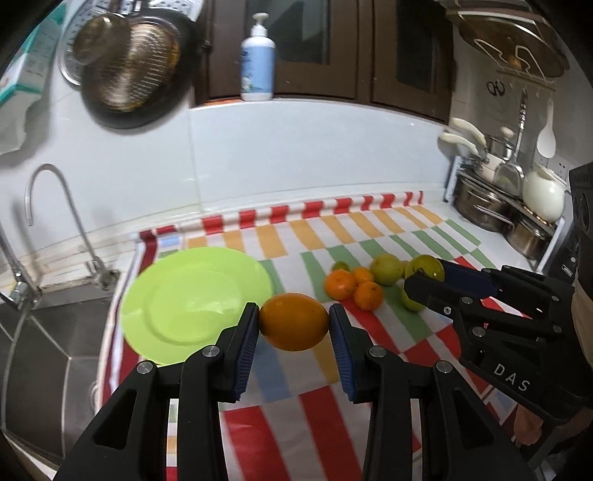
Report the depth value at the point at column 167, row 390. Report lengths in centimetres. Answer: 6.2 centimetres.
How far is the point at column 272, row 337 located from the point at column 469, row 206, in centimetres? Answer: 68.9 centimetres.
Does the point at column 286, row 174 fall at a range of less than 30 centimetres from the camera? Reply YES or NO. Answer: NO.
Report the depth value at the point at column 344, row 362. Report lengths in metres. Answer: 0.083 metres.
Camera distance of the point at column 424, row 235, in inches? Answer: 17.7 inches.
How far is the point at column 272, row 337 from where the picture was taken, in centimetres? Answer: 10.9 centimetres.
